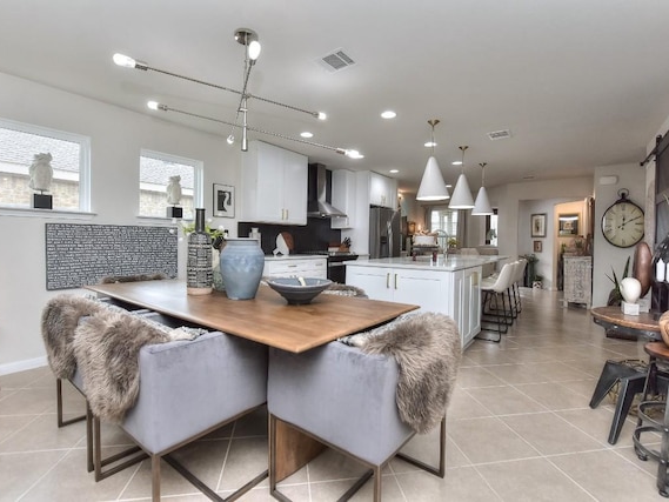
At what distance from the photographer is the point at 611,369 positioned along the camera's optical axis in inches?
89.9

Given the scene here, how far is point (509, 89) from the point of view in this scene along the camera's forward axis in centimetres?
291

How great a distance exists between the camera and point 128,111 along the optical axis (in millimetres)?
3609

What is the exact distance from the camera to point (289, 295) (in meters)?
1.81

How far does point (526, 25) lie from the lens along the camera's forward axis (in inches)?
80.4

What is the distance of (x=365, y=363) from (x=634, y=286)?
1895 millimetres

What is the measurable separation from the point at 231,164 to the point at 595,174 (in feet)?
19.4

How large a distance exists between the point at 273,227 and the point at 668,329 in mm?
4632

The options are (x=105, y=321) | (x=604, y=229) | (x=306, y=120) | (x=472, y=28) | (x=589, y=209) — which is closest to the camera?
(x=105, y=321)

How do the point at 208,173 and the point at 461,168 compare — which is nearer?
the point at 208,173

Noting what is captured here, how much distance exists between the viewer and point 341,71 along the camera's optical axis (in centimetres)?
265

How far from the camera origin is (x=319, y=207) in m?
5.84

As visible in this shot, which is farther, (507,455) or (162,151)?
(162,151)

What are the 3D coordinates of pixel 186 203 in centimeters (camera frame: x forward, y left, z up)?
(426, 179, 57)

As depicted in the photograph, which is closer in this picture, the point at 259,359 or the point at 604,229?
the point at 259,359

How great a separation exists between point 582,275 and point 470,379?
4.59 m

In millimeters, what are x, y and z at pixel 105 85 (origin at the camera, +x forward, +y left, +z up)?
(3023, 1955, 1414)

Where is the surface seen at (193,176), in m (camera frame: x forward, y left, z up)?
(4.32, 1.73, 0.91)

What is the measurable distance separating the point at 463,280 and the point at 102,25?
3454 mm

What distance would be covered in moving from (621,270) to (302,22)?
6.27m

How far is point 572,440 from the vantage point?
203 centimetres

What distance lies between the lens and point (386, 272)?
364 centimetres

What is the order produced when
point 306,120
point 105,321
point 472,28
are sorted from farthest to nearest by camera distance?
point 306,120
point 472,28
point 105,321
